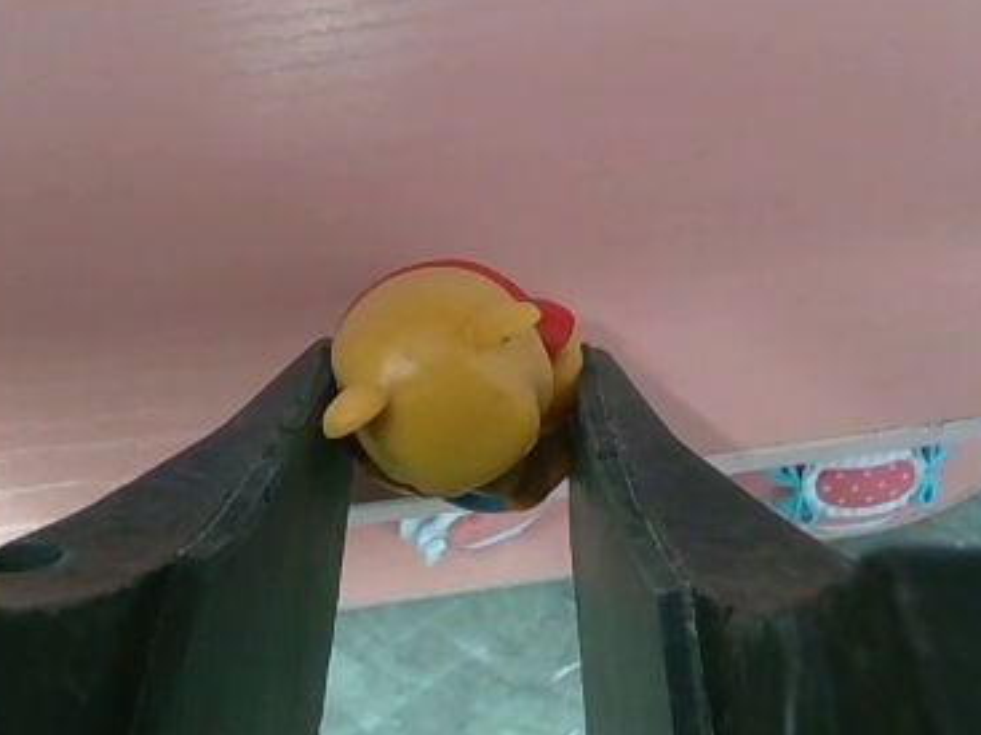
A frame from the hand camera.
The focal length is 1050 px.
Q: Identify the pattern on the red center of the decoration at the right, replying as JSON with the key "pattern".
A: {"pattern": "white dots"}
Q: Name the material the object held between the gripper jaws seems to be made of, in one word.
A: Plastic
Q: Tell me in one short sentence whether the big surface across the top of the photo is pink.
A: Yes, the surface is pink.
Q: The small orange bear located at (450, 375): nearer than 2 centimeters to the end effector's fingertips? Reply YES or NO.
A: NO.
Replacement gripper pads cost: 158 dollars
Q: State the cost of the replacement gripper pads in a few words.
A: 158 dollars
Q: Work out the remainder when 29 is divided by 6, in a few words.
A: The remainder is 5
